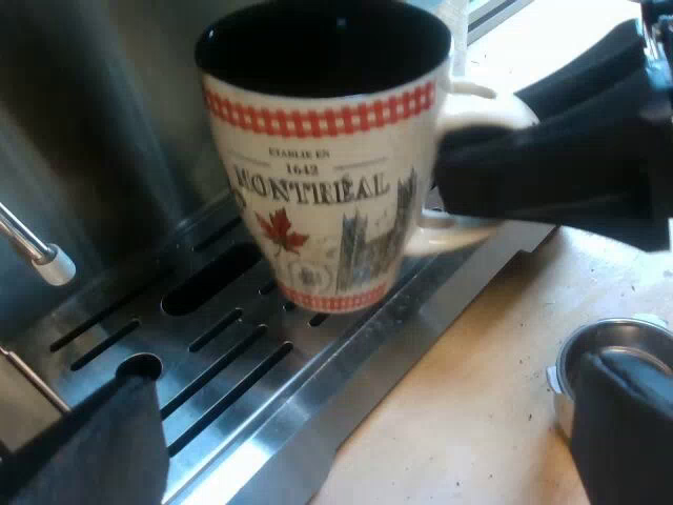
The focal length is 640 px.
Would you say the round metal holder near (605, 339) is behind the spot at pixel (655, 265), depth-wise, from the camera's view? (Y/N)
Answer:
N
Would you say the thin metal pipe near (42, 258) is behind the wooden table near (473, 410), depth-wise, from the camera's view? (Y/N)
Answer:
N
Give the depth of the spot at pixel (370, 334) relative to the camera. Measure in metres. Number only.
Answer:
0.28
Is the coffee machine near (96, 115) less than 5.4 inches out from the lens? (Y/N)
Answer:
N
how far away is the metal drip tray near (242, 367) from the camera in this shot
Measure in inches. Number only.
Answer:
10
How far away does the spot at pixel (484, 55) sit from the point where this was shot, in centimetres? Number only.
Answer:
55
